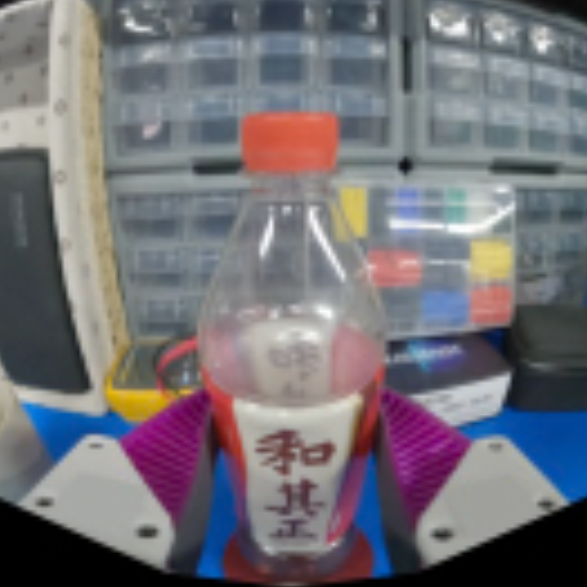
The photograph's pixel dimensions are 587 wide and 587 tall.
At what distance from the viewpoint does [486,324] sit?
322mm

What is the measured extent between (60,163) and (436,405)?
0.32 metres

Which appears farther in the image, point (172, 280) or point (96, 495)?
point (172, 280)

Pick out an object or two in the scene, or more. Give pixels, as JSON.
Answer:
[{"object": "water bottle", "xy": [289, 338]}]

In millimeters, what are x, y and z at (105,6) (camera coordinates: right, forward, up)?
(-172, 247, 247)

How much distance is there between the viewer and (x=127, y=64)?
0.910 ft

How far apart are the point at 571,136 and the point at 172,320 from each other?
1.549 ft

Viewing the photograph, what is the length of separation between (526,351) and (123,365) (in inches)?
13.28

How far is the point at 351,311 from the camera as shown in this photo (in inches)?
3.95

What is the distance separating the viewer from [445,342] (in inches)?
12.63

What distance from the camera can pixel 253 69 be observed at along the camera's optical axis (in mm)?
290

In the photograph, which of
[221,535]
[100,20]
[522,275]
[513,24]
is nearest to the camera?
[221,535]

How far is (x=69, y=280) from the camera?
0.837 ft

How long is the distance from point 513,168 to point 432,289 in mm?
162

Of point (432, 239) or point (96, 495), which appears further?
point (432, 239)

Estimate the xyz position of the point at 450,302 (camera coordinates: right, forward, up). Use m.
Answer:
(0.133, 0.317, -0.011)

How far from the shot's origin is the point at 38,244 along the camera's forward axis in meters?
0.24

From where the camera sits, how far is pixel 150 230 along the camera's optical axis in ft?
1.11
